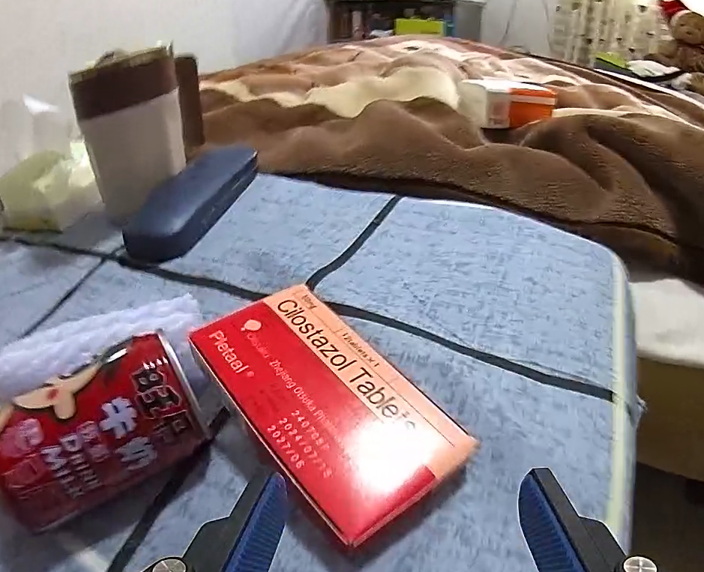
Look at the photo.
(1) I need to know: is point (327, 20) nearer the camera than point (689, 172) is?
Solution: No.
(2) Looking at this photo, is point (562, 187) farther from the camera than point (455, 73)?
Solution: No.
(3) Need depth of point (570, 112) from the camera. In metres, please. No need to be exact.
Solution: 0.64 m.
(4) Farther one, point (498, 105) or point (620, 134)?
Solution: Point (498, 105).
